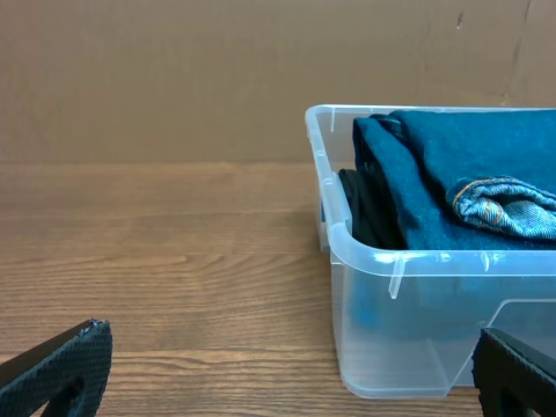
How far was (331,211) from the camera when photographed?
0.220 meters

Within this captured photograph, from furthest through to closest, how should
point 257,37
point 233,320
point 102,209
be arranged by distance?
1. point 257,37
2. point 102,209
3. point 233,320

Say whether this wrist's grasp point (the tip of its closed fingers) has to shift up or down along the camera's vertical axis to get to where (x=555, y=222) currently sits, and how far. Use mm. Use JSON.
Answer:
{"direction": "up", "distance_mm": 25}

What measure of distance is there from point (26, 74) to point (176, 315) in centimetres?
46.3

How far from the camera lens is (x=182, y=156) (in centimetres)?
62.4

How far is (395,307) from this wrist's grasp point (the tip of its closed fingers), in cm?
12.7

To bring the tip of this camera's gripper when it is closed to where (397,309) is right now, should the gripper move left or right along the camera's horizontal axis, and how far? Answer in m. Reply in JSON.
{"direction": "right", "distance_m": 0.064}

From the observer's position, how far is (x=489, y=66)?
1.853 feet

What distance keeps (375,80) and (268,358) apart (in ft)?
1.465

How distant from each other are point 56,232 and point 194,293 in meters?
0.208

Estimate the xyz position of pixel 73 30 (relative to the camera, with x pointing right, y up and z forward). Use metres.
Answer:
(-0.284, 0.248, 0.532)

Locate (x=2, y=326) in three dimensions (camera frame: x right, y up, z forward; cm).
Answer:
(-23.1, -9.9, 32.1)

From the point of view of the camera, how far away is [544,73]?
22.49 inches

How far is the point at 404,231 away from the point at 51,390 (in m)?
0.205

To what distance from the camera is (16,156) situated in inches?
24.51

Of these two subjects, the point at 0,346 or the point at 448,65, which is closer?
the point at 0,346

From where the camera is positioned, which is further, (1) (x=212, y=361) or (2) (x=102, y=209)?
(2) (x=102, y=209)

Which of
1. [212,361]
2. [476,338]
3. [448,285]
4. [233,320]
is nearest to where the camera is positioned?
[448,285]

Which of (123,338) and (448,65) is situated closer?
(123,338)

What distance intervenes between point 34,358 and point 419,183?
0.811 ft

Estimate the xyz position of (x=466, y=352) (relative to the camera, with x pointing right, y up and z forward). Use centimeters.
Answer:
(11.9, -9.1, 23.2)

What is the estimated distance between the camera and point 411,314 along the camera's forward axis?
20.7 centimetres

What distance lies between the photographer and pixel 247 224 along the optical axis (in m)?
0.459

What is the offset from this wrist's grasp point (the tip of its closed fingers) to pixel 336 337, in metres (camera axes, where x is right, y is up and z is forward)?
(0.045, -0.070, 0.206)

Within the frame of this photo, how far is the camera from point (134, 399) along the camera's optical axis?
10.38 inches

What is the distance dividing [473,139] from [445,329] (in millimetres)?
202

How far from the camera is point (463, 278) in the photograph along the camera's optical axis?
7.31 inches
